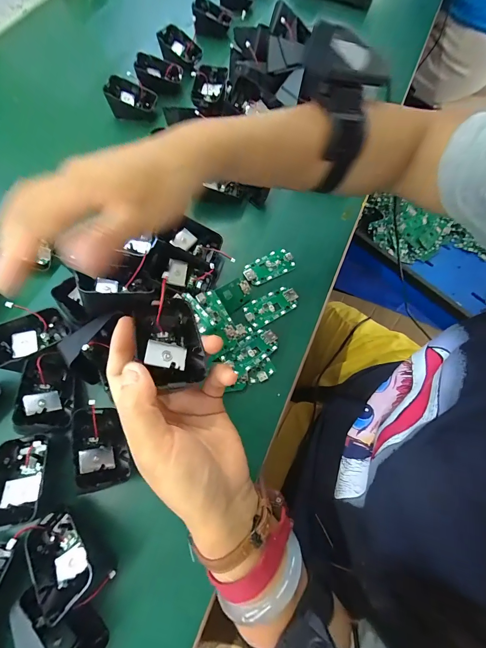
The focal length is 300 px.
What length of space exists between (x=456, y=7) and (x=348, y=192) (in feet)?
3.300

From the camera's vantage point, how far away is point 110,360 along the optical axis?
0.209 meters

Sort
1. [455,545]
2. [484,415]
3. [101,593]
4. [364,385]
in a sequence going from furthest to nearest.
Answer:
[364,385], [101,593], [484,415], [455,545]

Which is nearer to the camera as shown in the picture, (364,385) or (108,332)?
(108,332)

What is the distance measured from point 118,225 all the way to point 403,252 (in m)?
0.677

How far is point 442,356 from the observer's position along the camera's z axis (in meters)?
0.268

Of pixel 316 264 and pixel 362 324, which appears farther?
pixel 362 324

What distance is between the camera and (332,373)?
1.615 feet

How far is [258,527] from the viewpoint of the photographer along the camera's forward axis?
0.196m

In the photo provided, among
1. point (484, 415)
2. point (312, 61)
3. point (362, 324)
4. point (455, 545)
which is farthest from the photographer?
point (362, 324)

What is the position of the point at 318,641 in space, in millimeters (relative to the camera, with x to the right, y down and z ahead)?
(45, 188, 179)

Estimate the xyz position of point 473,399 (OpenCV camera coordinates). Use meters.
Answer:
(0.155, 0.051, 0.202)

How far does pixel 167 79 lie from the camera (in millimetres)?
473

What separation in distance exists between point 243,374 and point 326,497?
0.221 m

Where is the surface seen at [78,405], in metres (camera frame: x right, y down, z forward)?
(-0.155, 0.077, 0.286)

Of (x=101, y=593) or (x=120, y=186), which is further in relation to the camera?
(x=101, y=593)

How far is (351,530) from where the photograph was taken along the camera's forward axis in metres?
0.276

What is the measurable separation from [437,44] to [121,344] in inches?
45.02

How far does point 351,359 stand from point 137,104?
1.649ft

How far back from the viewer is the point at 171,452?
0.168 meters

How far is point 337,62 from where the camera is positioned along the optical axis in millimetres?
216

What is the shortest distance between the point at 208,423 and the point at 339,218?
12.69 inches

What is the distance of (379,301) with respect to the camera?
778 mm
